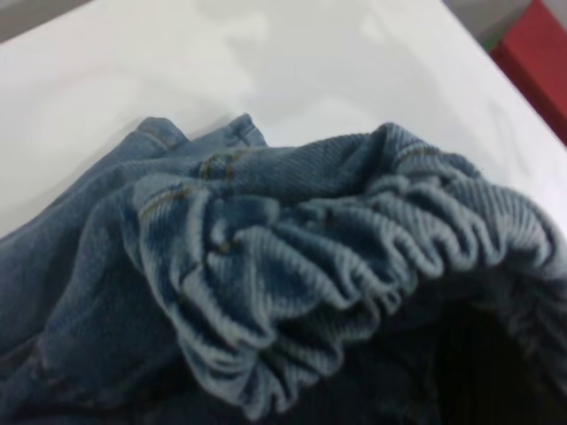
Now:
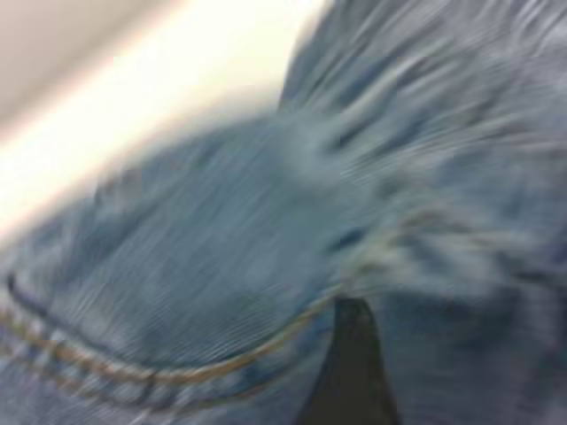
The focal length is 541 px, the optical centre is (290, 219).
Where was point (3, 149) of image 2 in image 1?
out of view
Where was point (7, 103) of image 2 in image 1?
out of view
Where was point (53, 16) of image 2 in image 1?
out of view
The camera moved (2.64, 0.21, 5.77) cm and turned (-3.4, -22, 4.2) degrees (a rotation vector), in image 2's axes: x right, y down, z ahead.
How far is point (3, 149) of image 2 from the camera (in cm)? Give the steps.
Match in image 1: out of view, so can't triangulate
Estimated depth ≈ 21.9 cm
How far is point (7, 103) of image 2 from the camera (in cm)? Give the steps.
Match in image 1: out of view, so can't triangulate
Estimated depth ≈ 22.6 cm
